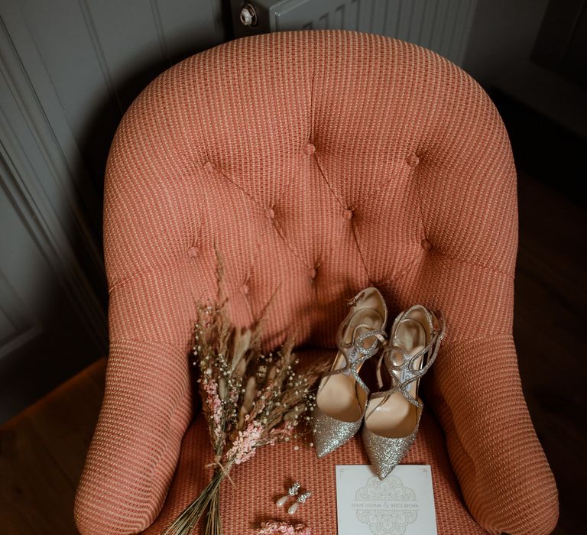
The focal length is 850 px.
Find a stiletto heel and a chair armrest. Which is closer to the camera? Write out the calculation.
Stiletto heel: pixel (345, 373), depth: about 118.9 cm
Chair armrest: pixel (493, 437), depth: about 106.1 cm
Compare the depths: 106.1 < 118.9
Closer to the camera: chair armrest
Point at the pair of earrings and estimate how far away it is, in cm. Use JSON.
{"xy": [293, 494], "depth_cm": 110.5}
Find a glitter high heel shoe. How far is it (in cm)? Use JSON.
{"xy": [403, 387], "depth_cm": 115.4}
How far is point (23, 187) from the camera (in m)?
1.21
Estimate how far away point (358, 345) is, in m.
1.17
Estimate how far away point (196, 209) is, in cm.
112.3
